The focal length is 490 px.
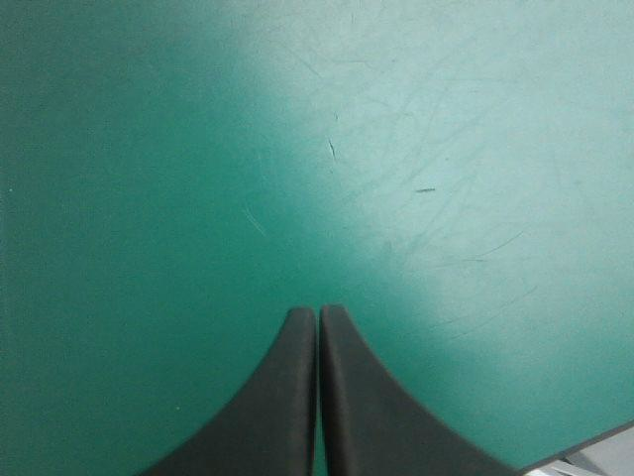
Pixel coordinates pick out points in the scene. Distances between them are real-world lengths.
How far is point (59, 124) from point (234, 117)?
9.5 centimetres

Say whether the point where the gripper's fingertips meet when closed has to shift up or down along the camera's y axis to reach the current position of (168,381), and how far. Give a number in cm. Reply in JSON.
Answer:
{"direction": "down", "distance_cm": 5.2}

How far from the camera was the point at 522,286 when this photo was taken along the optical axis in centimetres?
22.6

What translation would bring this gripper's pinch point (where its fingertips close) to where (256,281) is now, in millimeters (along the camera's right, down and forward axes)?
(-30, 2, 122)

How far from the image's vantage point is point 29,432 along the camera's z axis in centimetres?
25.2

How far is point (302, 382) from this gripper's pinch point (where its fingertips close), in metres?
0.04

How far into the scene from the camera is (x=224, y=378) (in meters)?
0.24

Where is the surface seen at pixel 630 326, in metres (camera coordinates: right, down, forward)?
(0.140, 0.050, 0.219)

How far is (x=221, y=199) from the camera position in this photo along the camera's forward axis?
24.8 centimetres

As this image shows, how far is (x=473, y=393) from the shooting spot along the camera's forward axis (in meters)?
0.23

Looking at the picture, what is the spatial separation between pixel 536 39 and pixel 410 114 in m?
0.07

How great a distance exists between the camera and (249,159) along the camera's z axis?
24.8 cm

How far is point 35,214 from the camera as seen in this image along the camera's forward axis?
0.857 feet

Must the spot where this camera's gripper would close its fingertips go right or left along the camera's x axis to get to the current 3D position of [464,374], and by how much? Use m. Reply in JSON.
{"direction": "right", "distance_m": 0.068}

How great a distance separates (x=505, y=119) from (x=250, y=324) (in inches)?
6.20

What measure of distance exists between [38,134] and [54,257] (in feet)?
0.22

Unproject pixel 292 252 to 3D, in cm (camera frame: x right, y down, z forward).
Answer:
(-1.0, 1.9, 24.1)

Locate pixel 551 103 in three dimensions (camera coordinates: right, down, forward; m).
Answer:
(0.111, -0.051, 0.231)

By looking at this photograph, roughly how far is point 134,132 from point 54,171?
0.157 feet

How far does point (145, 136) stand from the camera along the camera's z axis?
25.6cm

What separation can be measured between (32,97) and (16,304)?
111 millimetres

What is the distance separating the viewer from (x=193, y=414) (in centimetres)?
24.1
